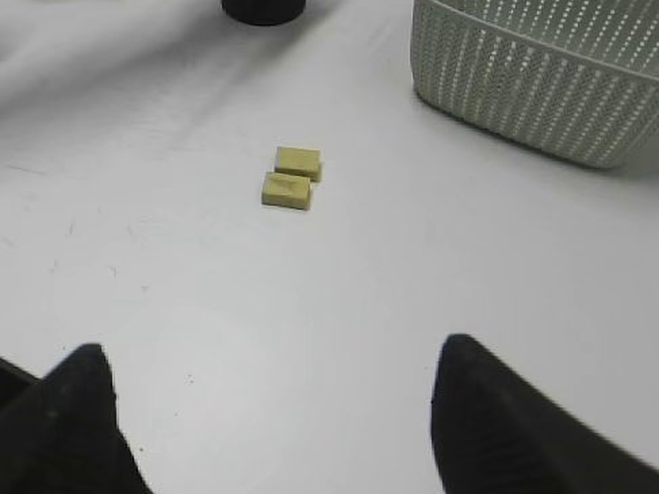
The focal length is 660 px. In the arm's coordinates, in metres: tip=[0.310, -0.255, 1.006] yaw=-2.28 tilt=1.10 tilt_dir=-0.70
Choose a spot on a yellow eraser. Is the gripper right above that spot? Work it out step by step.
Yellow eraser: pixel (283, 190)
Where the gripper would land: below the picture
Error right in the picture ≈ 0.007 m
Error up in the picture ≈ 0.254 m
Picture right, in the arm's axes = (cos(yaw), sin(yaw)) = (cos(-2.28), sin(-2.28)) = (-0.651, -0.759)
Picture up, in the arm's axes = (-sin(yaw), cos(yaw)) = (0.759, -0.651)
Move = error right × picture right + error up × picture up = 0.007 × (-0.651, -0.759) + 0.254 × (0.759, -0.651) = (0.188, -0.171) m
Target = tip + move = (0.310, -0.255) + (0.188, -0.171) = (0.498, -0.426) m
Distance to move = √(0.188² + (-0.171)²) = 0.254 m
Lined up (within 0.02 m)? 0.254 ≥ 0.02, so no
